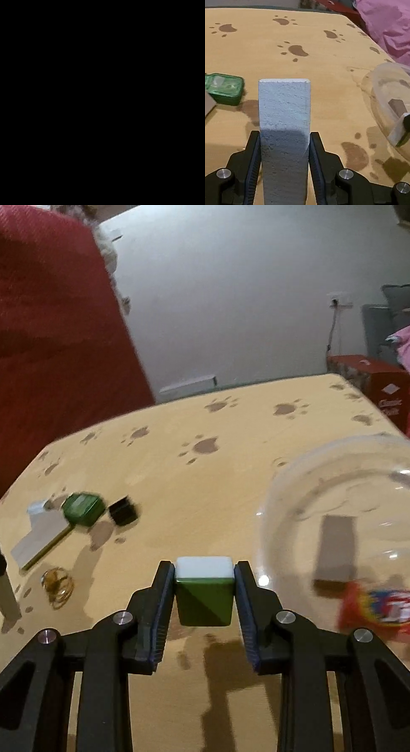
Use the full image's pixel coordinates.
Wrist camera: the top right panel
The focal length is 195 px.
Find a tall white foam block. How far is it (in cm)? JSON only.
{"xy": [285, 119], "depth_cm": 10.8}
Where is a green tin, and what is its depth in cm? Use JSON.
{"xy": [220, 87], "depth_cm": 25.0}
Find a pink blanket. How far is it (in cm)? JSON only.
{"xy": [409, 24], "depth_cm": 105.9}
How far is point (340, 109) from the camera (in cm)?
28.5
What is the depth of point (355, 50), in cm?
44.1
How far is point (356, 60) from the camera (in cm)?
40.6
